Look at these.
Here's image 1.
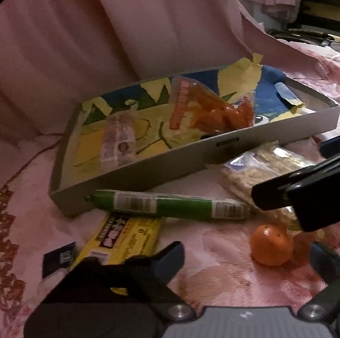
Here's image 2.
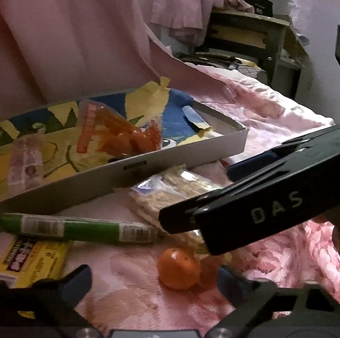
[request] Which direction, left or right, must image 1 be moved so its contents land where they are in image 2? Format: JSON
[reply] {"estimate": "left"}
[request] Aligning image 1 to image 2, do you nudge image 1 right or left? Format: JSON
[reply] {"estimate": "left"}
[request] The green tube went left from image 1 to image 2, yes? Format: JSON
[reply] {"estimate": "yes"}
